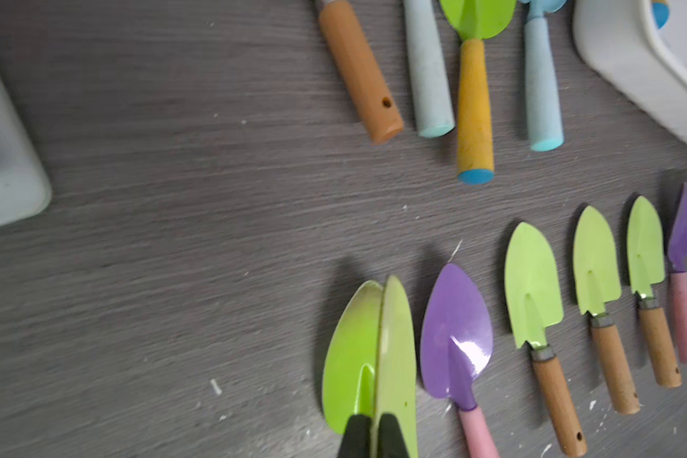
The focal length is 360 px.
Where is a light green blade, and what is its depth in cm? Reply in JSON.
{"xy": [533, 301], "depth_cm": 32.0}
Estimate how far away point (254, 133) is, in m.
0.212
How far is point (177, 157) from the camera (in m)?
0.194
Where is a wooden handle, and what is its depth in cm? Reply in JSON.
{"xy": [340, 24], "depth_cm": 21.2}
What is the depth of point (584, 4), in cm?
31.7
